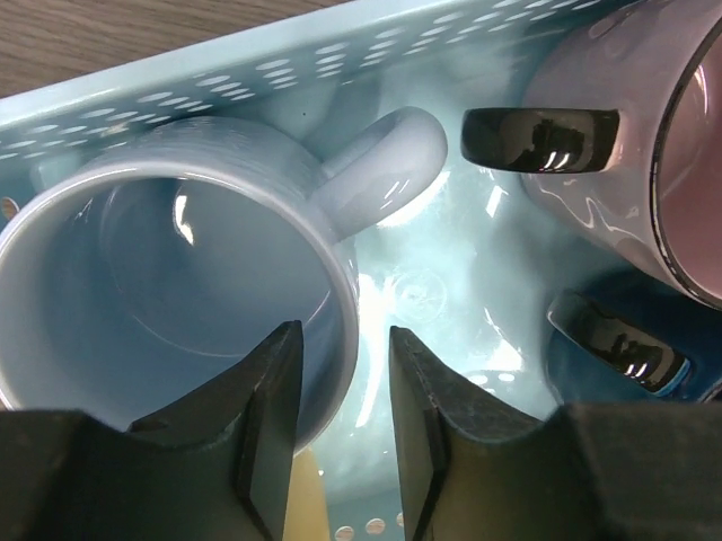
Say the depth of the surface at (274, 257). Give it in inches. 7.8in
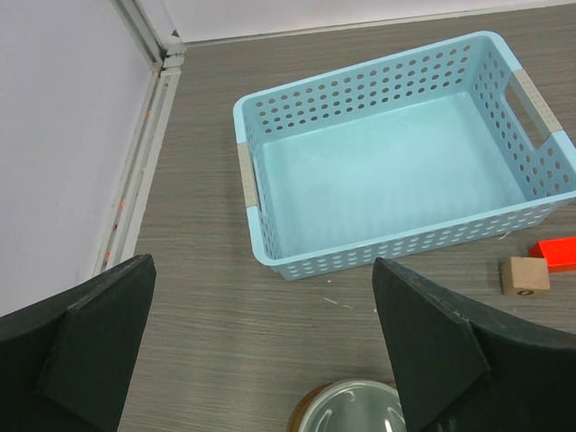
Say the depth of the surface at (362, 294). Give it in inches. 16.0in
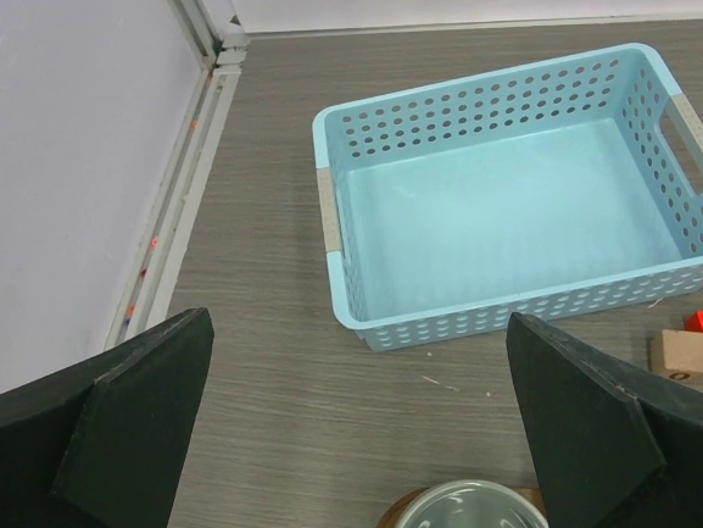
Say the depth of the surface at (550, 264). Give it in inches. 17.5in
